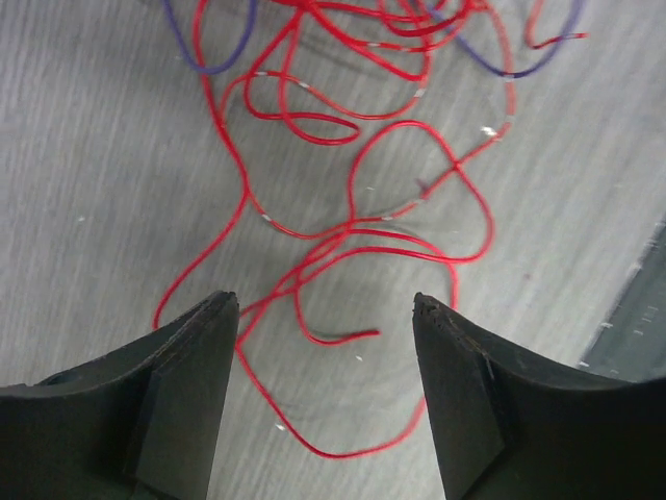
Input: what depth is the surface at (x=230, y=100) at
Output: The camera is 5.9 in from the surface at (x=230, y=100).
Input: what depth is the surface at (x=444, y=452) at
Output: The camera is 4.3 in from the surface at (x=444, y=452).
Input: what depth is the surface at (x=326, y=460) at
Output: The camera is 7.7 in from the surface at (x=326, y=460).
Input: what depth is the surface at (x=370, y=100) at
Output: The camera is 6.1 in from the surface at (x=370, y=100).
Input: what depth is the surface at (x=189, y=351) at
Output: The camera is 3.8 in from the surface at (x=189, y=351).
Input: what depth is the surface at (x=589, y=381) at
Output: The camera is 2.7 in from the surface at (x=589, y=381).
